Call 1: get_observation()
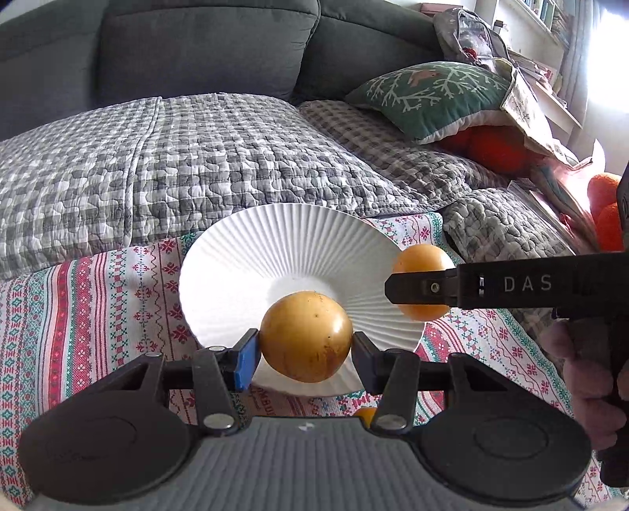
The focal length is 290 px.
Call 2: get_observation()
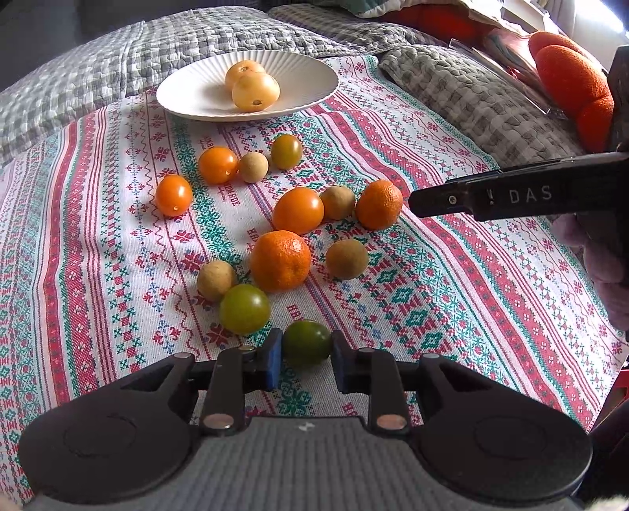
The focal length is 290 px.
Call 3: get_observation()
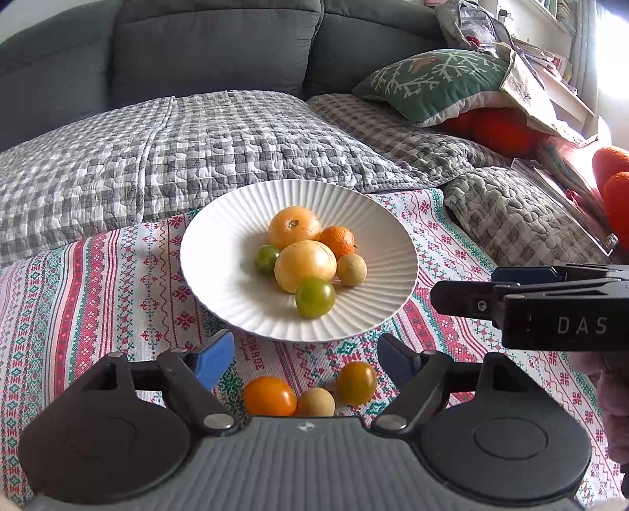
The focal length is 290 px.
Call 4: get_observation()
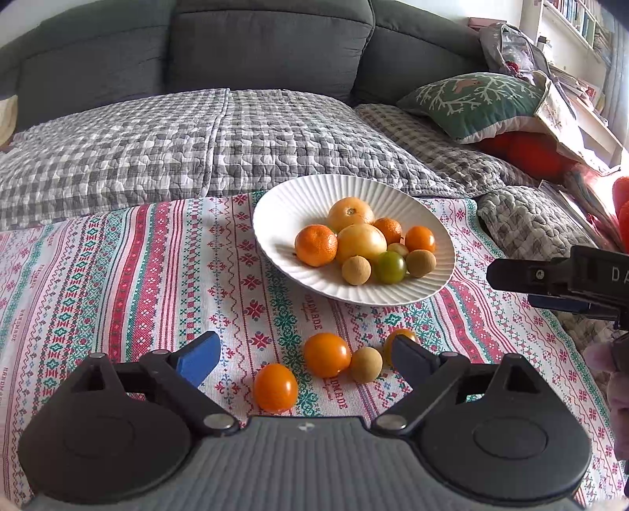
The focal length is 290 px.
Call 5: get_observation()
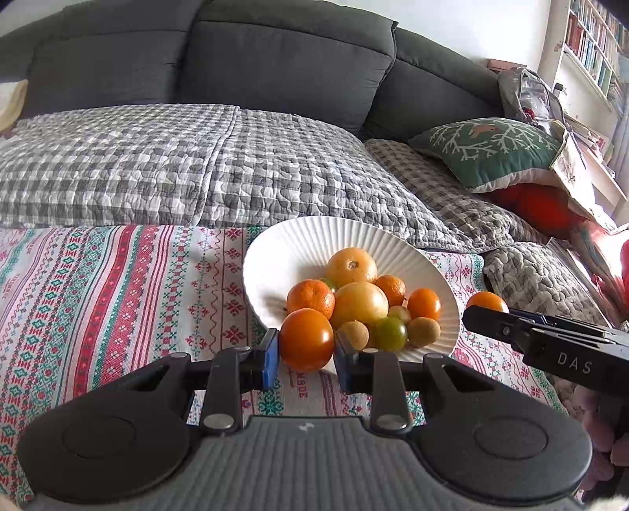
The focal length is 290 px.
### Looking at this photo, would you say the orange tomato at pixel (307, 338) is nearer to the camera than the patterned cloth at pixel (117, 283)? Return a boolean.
True

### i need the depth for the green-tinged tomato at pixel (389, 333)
22.0 centimeters.

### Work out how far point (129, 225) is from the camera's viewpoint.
29.7 centimeters.

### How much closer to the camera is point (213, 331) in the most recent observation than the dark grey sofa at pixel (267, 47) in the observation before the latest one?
40.2 centimeters.

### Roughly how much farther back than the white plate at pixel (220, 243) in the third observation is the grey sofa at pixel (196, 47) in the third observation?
29.3 centimeters.

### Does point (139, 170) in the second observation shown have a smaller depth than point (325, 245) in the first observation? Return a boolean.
True

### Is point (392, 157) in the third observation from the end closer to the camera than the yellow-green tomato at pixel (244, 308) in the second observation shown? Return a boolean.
False

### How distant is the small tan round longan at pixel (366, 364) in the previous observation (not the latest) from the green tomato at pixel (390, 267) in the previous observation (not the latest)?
9.0 centimeters.

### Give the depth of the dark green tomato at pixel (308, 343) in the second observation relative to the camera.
14.3 centimeters.

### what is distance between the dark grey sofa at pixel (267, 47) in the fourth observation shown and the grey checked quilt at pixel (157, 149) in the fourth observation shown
54.2 centimeters.

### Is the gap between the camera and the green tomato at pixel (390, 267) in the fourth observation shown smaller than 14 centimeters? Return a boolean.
False

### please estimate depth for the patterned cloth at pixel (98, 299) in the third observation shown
22.9 centimeters.

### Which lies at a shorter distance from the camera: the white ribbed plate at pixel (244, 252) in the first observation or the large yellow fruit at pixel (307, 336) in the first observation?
The large yellow fruit.

